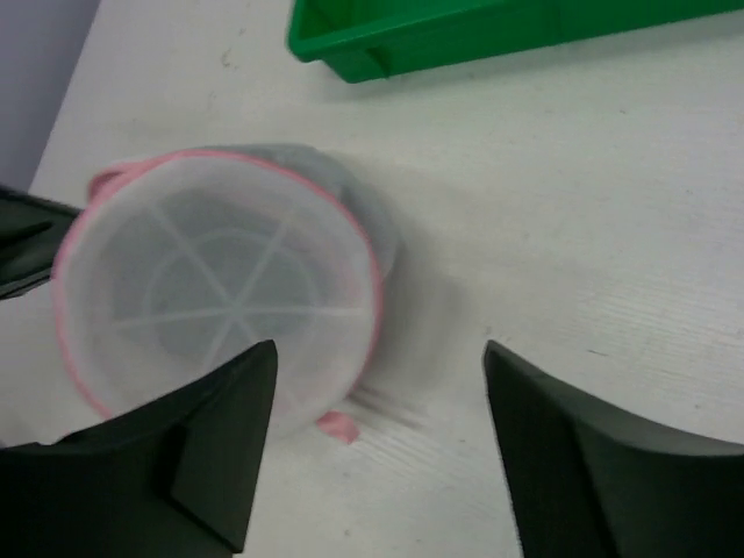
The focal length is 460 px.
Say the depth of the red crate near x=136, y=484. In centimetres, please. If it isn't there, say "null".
null
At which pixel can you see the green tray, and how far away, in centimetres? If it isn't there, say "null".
x=464, y=30, 29.4cm
